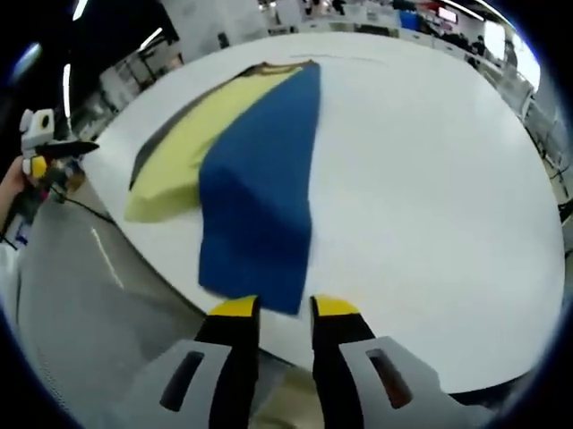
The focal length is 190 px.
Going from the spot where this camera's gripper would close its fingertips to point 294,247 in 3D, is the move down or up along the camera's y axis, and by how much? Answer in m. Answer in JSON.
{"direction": "up", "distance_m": 0.032}

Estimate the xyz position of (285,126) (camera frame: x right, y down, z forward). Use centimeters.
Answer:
(0.2, -9.7, 19.4)

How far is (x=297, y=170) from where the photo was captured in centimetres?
17.0

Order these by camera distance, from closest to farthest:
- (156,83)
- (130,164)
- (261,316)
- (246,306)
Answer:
1. (246,306)
2. (261,316)
3. (130,164)
4. (156,83)

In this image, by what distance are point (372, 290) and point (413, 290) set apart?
3.1 cm

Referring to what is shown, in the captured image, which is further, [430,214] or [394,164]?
[394,164]

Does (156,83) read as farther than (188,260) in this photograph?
Yes

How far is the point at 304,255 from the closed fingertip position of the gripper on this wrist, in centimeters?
2.7

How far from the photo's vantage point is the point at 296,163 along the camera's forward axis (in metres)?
0.174

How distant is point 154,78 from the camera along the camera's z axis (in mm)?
3887

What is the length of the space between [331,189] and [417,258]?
9.1 cm

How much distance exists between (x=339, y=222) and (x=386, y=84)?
0.284 metres

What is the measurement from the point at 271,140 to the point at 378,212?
4.74 inches

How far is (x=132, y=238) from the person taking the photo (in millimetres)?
192

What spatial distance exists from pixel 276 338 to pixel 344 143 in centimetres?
18.7

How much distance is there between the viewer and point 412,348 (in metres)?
0.082

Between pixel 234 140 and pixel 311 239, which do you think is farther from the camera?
pixel 234 140

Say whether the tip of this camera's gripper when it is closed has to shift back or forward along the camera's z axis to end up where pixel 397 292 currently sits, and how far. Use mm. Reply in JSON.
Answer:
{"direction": "back", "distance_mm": 22}

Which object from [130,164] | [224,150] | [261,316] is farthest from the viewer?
[130,164]

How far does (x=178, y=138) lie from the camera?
0.822 feet

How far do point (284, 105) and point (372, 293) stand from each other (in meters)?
0.226

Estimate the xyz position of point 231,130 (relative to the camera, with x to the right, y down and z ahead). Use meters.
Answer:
(-0.056, -0.091, 0.187)

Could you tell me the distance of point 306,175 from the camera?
0.170 m

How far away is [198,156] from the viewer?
21.7 centimetres

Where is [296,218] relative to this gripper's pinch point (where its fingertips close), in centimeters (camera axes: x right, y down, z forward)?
(-0.2, -5.2, 1.0)

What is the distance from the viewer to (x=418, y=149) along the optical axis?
6.18 inches

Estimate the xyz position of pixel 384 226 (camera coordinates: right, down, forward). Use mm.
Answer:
(77, 9, 131)
